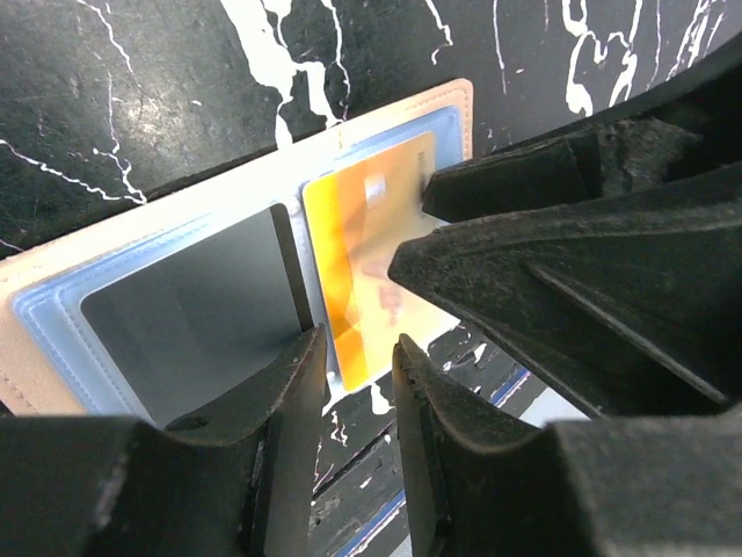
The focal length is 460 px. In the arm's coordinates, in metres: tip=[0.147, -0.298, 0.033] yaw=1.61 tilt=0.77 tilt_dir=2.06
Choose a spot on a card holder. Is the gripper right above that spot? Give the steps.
Card holder: at (145, 327)
Going straight down, the gripper lands at: (334, 322)
Error right in the picture ≈ -0.058 m
Error up in the picture ≈ 0.027 m
Picture right, in the arm's axes = (cos(yaw), sin(yaw)) = (cos(1.61), sin(1.61)) = (-0.039, 0.999)
Picture up, in the arm's axes = (-sin(yaw), cos(yaw)) = (-0.999, -0.039)
Move = error right × picture right + error up × picture up = -0.058 × (-0.039, 0.999) + 0.027 × (-0.999, -0.039) = (-0.025, -0.059) m
Target = tip + move = (0.147, -0.298) + (-0.025, -0.059) = (0.122, -0.357) m
Length of the move = √((-0.025)² + (-0.059)²) = 0.064 m
Lined up (within 0.02 m)? 0.064 ≥ 0.02, so no
